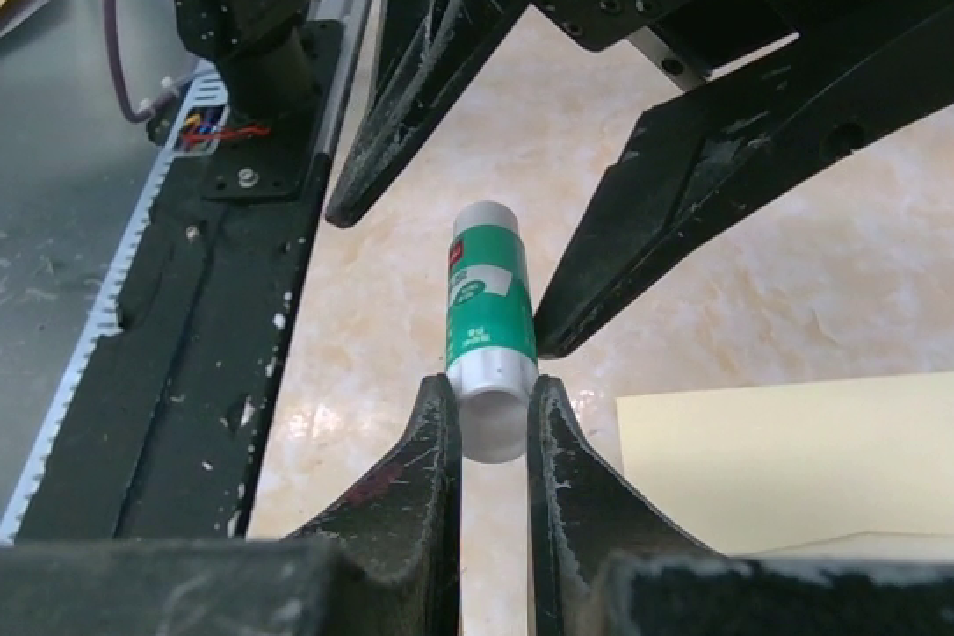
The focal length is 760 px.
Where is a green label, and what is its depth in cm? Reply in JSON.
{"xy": [489, 311], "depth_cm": 15.8}
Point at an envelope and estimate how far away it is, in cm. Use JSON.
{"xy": [914, 469], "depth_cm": 37.3}
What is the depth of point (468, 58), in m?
0.139
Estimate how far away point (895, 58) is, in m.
0.138
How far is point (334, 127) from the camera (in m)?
0.566
